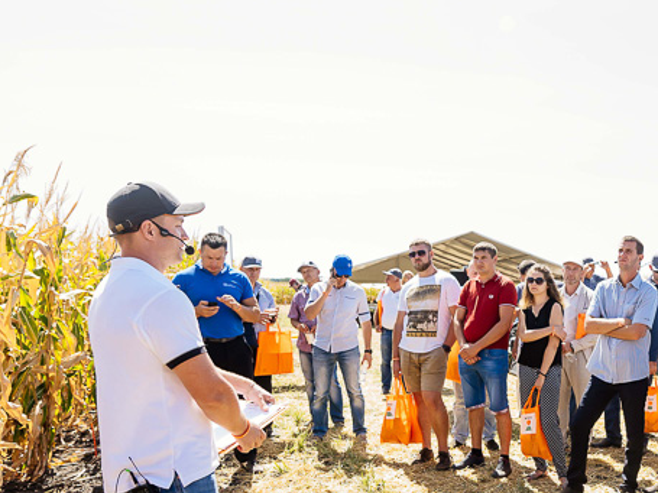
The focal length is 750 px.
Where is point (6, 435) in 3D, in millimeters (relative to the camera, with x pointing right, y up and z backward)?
(-2724, -1739, -7386)

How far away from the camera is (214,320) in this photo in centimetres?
726

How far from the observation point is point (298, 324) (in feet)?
33.0

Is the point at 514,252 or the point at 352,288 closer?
the point at 352,288

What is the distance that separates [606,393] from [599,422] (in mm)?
4318

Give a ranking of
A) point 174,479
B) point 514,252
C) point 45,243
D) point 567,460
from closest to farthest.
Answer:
1. point 174,479
2. point 567,460
3. point 45,243
4. point 514,252

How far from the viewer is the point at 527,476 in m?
6.97

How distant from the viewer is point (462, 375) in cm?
741

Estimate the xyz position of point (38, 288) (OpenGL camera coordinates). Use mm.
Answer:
(-2318, -434, -7200)

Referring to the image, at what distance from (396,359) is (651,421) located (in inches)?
112

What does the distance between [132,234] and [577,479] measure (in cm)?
472

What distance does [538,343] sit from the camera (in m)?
6.81

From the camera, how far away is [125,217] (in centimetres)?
302

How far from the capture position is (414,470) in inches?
292

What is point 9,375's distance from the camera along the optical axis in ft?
22.3

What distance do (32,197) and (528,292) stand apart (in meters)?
3.97

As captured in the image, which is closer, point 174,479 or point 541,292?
point 174,479

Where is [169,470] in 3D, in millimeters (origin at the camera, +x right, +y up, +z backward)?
(-536, -800, -2773)

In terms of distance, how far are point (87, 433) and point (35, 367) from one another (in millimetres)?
2517

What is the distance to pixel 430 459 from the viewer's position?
7.60 meters

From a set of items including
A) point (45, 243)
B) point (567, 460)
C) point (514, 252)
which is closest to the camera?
point (567, 460)

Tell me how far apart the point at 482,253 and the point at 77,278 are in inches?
177
